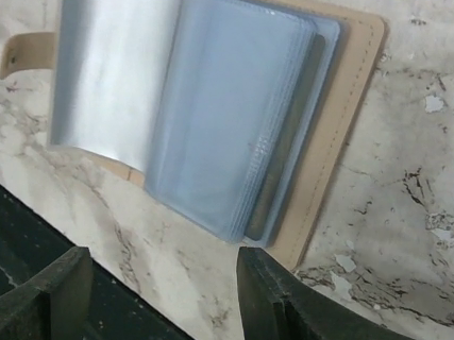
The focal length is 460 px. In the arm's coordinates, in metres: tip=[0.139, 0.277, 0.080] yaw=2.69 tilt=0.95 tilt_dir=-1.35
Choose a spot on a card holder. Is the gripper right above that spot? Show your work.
Card holder: at (244, 43)
Going straight down, the gripper lands at: (260, 223)
Error right in the picture ~ -0.006 m
Error up in the picture ~ 0.072 m
Picture right, in the arm's axes = (cos(yaw), sin(yaw)) = (cos(2.69), sin(2.69)) = (-0.900, 0.436)
Picture up, in the arm's axes = (-sin(yaw), cos(yaw)) = (-0.436, -0.900)
Move = error right * picture right + error up * picture up = -0.006 * (-0.900, 0.436) + 0.072 * (-0.436, -0.900) = (-0.026, -0.067) m
Goal = tip + move = (0.139, 0.277) + (-0.026, -0.067) = (0.113, 0.210) m
Length of the move = sqrt((-0.026)**2 + (-0.067)**2) = 0.072 m
Lined up (within 0.02 m)? 0.072 >= 0.02, so no
